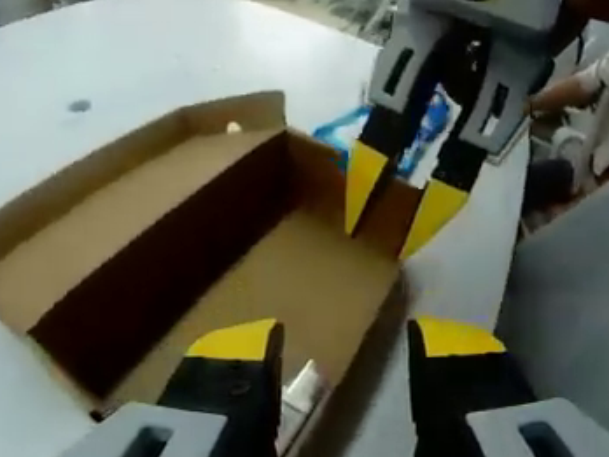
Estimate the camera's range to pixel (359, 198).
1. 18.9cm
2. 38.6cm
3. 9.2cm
1.
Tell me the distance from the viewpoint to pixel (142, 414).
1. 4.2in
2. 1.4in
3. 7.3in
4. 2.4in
4.
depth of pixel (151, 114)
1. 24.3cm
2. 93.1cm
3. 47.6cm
3.
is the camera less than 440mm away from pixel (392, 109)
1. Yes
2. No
1.
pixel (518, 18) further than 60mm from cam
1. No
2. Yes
2.
